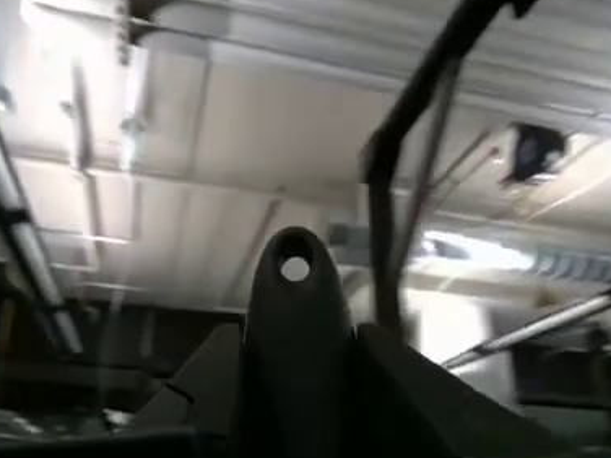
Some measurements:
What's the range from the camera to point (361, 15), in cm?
Its depth is about 162.9 cm.
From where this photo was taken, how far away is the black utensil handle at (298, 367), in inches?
Roughly 4.0 in.
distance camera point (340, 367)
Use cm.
Point (340, 367) sits about 10.3 cm away.
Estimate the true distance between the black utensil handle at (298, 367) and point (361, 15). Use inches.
Around 65.9 in, point to point.
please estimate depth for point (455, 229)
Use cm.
Maybe 338.6 cm.
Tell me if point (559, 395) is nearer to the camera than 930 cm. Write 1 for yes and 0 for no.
1
